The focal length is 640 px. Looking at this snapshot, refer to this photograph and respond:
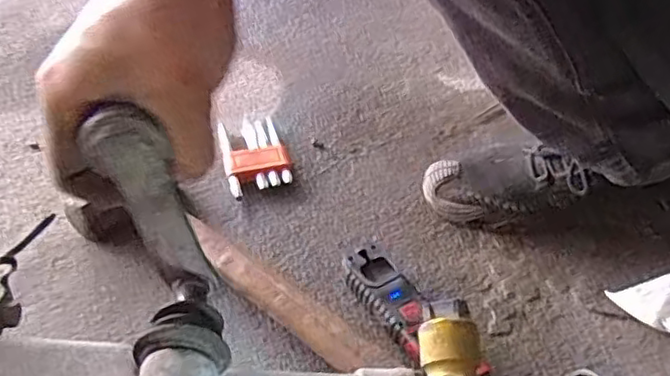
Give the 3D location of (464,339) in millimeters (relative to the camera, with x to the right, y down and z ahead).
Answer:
(63, 74, 312)

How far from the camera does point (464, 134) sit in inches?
28.91

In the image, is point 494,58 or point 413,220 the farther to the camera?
point 413,220

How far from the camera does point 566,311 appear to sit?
1.772ft

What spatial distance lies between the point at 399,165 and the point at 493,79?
221 millimetres

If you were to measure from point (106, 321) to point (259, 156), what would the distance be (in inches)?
9.05

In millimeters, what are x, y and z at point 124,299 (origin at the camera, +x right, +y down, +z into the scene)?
(-184, 97, 558)

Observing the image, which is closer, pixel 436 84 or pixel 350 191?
pixel 350 191

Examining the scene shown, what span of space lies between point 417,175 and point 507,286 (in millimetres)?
168

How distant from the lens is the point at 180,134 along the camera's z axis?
0.289 m

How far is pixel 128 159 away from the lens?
287mm

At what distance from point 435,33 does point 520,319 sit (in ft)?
1.644

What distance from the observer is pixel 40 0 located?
39.90 inches

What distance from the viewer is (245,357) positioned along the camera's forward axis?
0.512 meters

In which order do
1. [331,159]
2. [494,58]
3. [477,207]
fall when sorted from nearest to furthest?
[494,58], [477,207], [331,159]

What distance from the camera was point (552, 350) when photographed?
0.513 m

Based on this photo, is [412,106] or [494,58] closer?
[494,58]

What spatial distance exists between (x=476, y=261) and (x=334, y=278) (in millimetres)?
132

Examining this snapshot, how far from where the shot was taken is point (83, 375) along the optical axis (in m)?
0.283

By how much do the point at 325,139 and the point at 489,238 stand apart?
0.223 metres

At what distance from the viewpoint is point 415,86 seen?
0.814m

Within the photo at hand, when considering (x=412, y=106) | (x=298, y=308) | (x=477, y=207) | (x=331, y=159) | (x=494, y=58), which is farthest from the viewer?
(x=412, y=106)

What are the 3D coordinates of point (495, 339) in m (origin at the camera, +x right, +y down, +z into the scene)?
(0.131, 0.123, 0.520)
